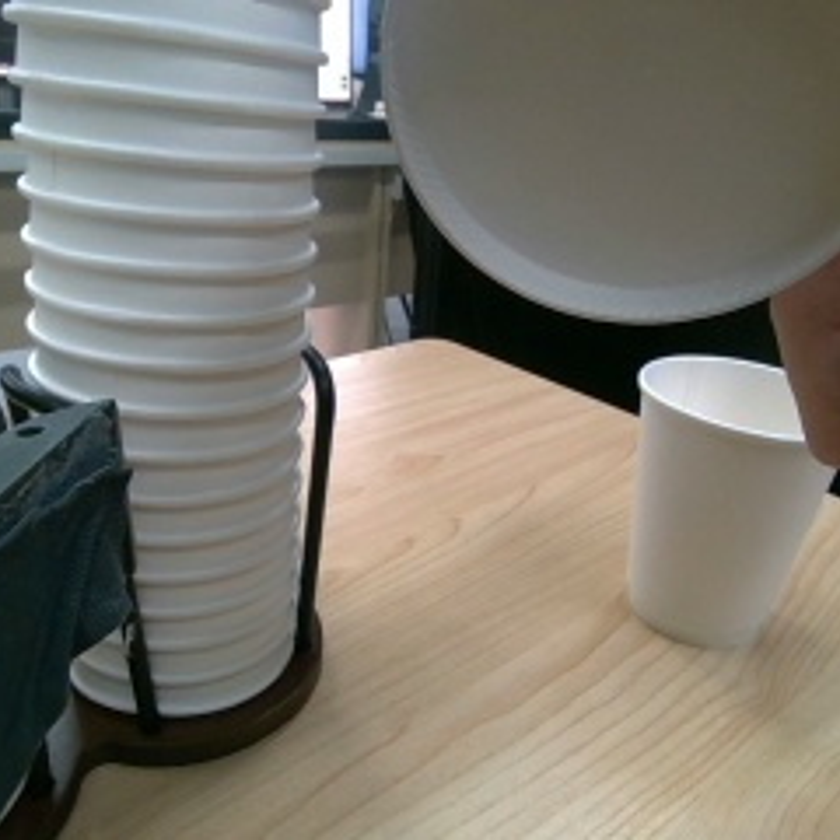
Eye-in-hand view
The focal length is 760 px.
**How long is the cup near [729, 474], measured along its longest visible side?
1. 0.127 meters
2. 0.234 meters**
1

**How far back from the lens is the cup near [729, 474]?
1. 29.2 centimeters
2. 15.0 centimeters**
1

